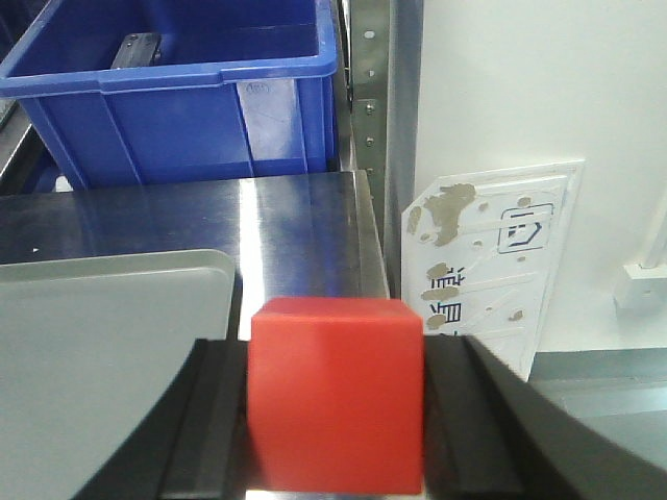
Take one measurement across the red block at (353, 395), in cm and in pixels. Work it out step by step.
Real size: about 3.3 cm
Endpoints: (247, 394), (423, 396)
Size in pixels = sqrt((423 - 247)^2 + (396 - 394)^2) = 176 px
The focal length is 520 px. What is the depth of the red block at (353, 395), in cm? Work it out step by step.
Depth = focal length * real size / size in pixels = 520 * 3.3 / 176 = 9.8 cm
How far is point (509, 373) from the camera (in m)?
0.097
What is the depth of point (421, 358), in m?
0.098
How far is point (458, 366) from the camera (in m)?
0.099
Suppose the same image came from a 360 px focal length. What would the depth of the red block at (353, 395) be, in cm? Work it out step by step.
Depth = focal length * real size / size in pixels = 360 * 3.3 / 176 = 6.8 cm
